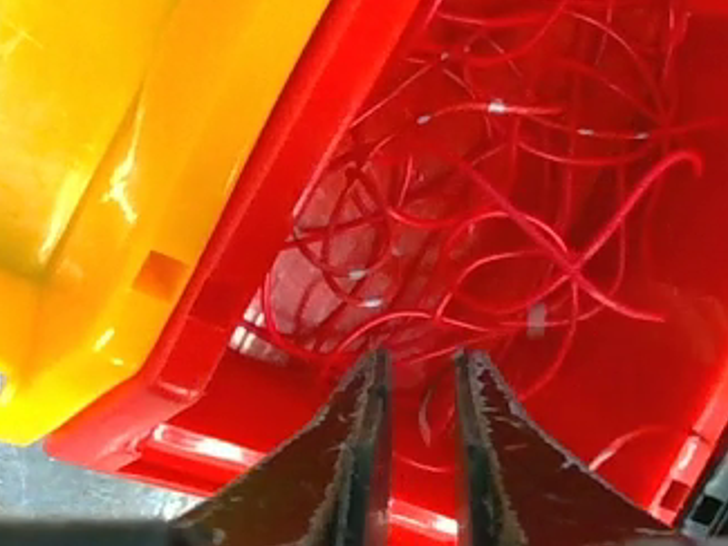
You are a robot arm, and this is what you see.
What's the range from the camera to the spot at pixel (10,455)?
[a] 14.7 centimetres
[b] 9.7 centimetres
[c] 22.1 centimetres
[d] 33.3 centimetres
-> c
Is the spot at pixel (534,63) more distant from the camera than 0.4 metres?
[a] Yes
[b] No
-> b
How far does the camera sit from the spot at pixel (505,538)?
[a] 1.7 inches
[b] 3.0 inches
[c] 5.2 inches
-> b
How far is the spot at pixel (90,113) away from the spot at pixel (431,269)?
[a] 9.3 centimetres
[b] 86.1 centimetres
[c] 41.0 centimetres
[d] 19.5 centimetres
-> a
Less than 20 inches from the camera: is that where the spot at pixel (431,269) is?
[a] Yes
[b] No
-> a
